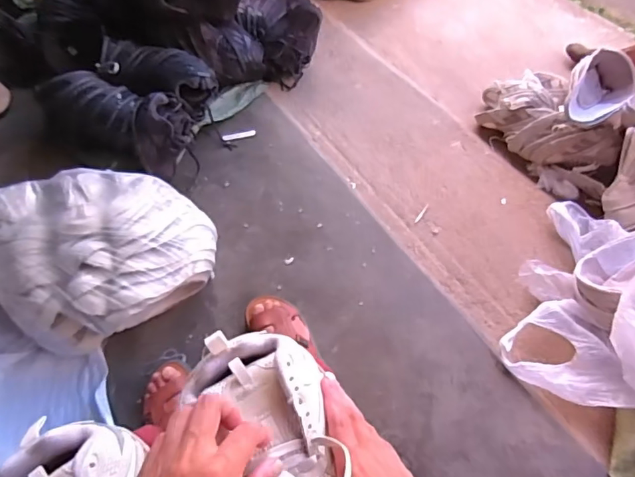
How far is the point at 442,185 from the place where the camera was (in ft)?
3.744

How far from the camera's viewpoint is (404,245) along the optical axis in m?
1.063

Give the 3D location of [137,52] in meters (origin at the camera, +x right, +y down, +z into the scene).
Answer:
(-0.462, -0.480, 1.190)

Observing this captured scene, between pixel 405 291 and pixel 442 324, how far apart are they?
0.099 metres

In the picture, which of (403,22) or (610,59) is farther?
(403,22)

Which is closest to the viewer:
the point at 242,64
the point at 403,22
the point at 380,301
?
the point at 380,301

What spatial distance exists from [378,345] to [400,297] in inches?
4.41

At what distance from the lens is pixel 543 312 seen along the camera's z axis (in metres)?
0.896

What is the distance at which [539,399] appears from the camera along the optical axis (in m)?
0.865

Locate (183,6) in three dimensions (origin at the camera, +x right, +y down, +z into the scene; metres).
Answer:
(-0.335, -0.586, 1.150)

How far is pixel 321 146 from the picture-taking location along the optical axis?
4.048 ft

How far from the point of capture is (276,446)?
41.2cm

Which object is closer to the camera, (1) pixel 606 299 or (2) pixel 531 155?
(1) pixel 606 299

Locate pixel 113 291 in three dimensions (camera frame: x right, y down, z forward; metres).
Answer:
(-0.375, 0.095, 0.887)

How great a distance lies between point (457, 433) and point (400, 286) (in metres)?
0.296

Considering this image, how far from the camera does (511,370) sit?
0.878 metres

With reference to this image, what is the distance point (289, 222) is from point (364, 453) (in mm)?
735

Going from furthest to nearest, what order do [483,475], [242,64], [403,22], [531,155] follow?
1. [403,22]
2. [242,64]
3. [531,155]
4. [483,475]

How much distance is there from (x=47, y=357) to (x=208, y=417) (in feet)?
2.572

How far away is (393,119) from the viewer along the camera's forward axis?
4.186ft

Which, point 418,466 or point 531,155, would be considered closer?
point 418,466

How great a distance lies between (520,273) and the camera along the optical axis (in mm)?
975

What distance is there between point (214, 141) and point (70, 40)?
20.84 inches
